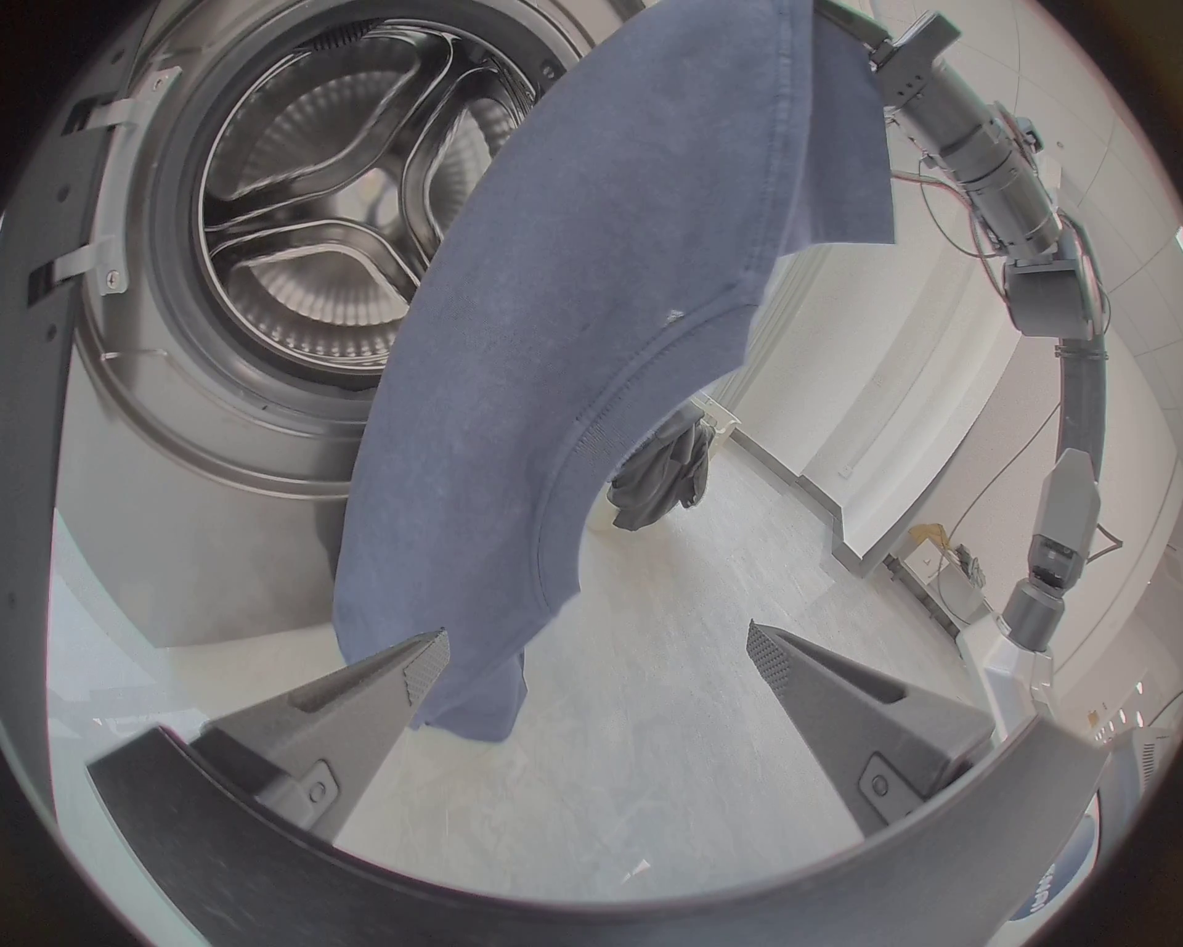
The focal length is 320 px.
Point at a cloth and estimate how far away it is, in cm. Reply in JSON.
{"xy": [663, 475], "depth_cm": 57.4}
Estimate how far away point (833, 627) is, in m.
0.861
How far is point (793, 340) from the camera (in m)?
1.877
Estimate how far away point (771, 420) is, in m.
2.093
